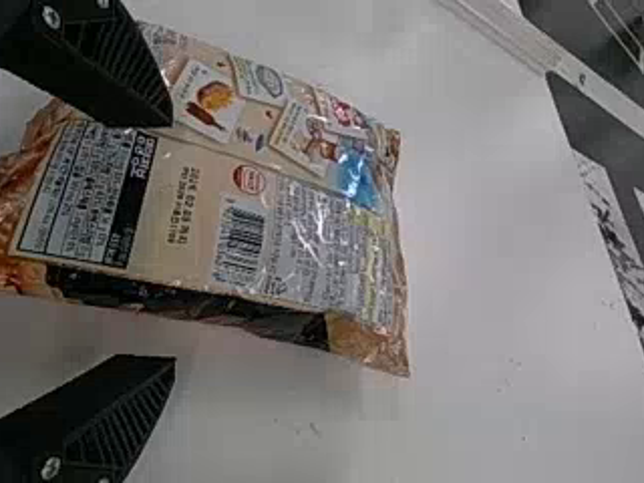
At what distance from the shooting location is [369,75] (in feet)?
1.309

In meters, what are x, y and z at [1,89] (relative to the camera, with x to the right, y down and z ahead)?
(-0.159, -0.075, 0.219)

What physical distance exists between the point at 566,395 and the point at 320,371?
22.1 cm

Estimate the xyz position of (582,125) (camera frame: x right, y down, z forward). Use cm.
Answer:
(181.9, -80.9, 297.5)

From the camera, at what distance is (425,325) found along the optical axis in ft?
0.958

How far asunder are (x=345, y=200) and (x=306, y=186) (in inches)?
0.93

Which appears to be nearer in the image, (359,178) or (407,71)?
(359,178)

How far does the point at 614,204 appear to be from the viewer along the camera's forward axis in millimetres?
2631

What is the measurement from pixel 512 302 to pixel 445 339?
0.304 ft

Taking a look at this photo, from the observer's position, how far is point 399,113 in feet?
1.297

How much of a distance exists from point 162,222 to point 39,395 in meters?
0.081

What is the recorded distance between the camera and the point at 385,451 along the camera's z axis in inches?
9.27

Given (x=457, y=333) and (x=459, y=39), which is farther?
(x=459, y=39)

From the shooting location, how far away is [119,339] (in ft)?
0.634

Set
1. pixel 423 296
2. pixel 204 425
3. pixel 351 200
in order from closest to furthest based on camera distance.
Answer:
1. pixel 204 425
2. pixel 351 200
3. pixel 423 296

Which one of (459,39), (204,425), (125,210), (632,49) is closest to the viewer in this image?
(125,210)

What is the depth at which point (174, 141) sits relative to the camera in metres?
0.191

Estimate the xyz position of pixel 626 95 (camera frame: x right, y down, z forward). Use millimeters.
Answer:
(2937, -1408, 4084)

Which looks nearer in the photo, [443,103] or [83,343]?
[83,343]

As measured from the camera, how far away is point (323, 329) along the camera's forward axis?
0.702 ft

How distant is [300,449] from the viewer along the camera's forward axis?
21.3 centimetres

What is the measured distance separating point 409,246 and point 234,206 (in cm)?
16.4

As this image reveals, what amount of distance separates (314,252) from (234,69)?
10.5cm
